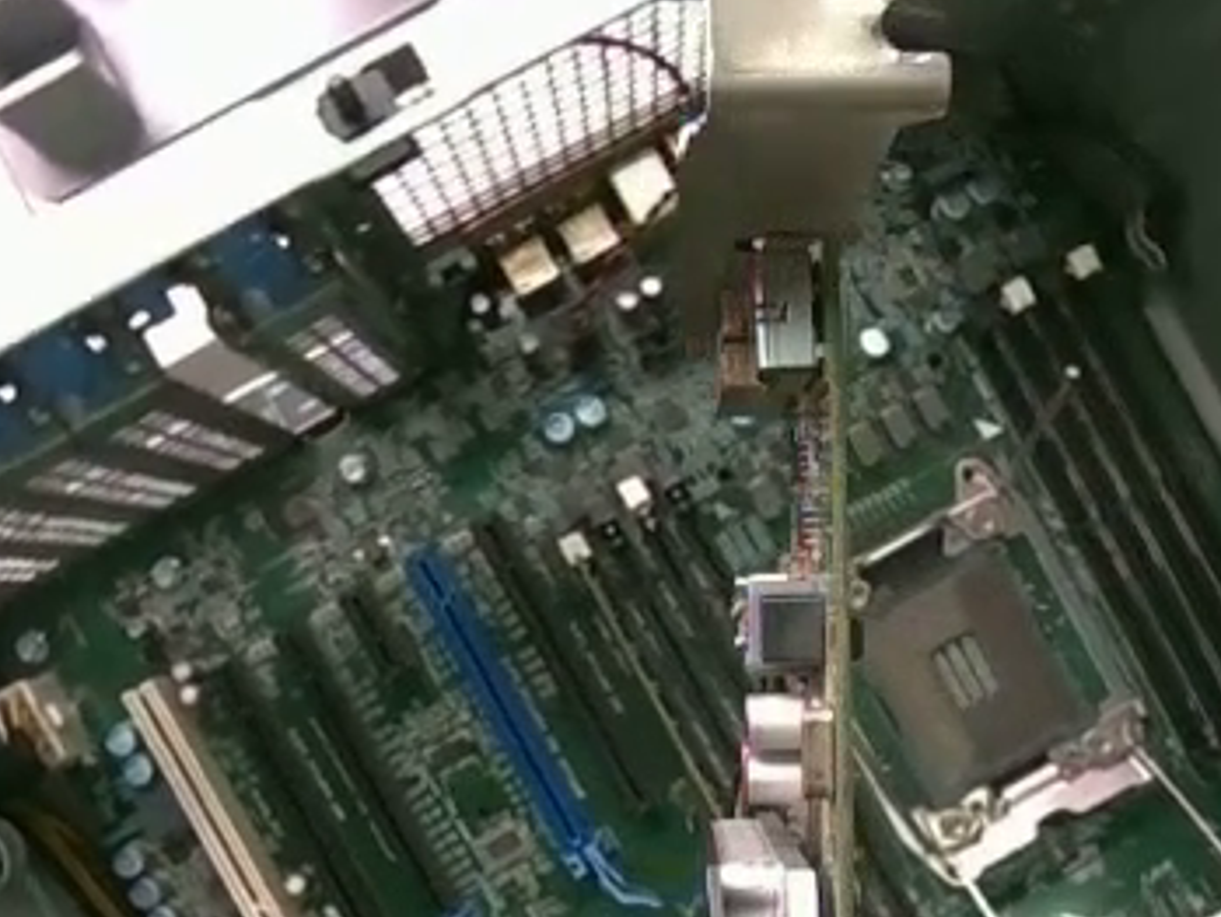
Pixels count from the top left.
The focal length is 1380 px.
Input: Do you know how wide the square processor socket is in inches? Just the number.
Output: 1.9
